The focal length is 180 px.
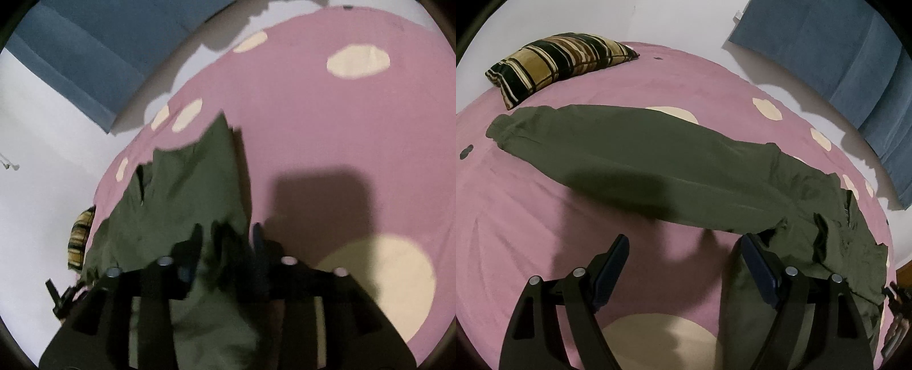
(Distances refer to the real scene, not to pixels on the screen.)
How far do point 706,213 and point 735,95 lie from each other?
376 mm

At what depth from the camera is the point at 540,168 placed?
0.137 m

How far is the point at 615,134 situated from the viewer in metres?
0.181

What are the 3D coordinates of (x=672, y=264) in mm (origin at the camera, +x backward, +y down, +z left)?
(-131, 58, 10)

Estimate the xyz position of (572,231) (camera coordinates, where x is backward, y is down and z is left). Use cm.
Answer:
(-12.0, 3.3, 9.1)

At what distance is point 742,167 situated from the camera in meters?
0.192

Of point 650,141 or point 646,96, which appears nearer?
point 650,141

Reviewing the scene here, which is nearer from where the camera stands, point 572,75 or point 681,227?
point 681,227

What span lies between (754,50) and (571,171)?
0.763 m

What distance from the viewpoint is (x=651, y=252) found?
0.132m

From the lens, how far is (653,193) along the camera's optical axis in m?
0.154

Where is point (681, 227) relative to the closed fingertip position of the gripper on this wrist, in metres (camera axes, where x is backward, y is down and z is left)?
(-0.022, -0.003, 0.003)

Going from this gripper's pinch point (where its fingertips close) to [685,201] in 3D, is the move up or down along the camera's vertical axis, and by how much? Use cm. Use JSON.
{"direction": "up", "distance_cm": 2.6}

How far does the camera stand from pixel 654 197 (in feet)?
0.503

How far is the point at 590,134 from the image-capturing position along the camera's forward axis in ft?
0.572

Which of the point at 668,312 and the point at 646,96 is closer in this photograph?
the point at 668,312

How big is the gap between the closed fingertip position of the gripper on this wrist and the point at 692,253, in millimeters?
21

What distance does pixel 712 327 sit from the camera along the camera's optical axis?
107 millimetres

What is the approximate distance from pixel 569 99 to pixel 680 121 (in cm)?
20.1

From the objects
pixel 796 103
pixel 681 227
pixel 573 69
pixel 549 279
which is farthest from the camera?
pixel 796 103

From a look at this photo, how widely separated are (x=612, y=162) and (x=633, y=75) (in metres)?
0.292

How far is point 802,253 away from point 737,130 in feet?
0.738

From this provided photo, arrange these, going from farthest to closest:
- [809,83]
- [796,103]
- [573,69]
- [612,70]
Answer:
1. [796,103]
2. [809,83]
3. [612,70]
4. [573,69]

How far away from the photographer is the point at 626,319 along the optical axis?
9.5 cm

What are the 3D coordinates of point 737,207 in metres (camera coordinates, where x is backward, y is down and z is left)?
(-0.161, 0.016, -0.049)

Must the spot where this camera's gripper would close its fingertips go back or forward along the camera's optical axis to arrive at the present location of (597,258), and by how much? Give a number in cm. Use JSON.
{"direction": "back", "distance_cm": 5.0}

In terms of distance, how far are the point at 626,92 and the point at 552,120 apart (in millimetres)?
146
